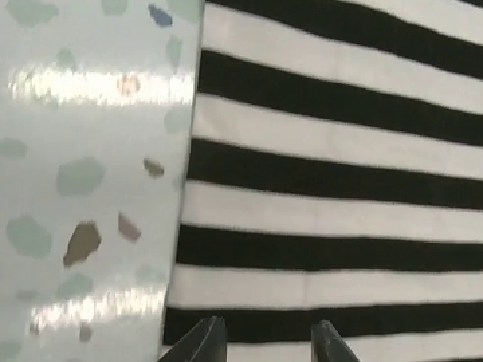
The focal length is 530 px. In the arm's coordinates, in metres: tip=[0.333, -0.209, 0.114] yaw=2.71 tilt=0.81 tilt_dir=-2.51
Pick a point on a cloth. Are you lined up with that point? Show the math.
Cloth: at (440, 101)
Where the gripper would land if it went straight down: (171, 265)
Gap right in the image ≈ 0.155 m
Gap up in the image ≈ 0.081 m
Image right, in the arm's axes = (cos(yaw), sin(yaw)) = (cos(2.71), sin(2.71)) = (-0.908, 0.418)
Image up, in the arm's axes = (-sin(yaw), cos(yaw)) = (-0.418, -0.908)
Move = gap right × image right + gap up × image up = 0.155 × (-0.908, 0.418) + 0.081 × (-0.418, -0.908) = (-0.175, -0.009) m
Goal = tip + move = (0.333, -0.209) + (-0.175, -0.009) = (0.158, -0.218) m
Distance to move = √((-0.175)² + (-0.009)²) = 0.175 m
Lined up (within 0.02 m)? 0.175 ≥ 0.02, so no
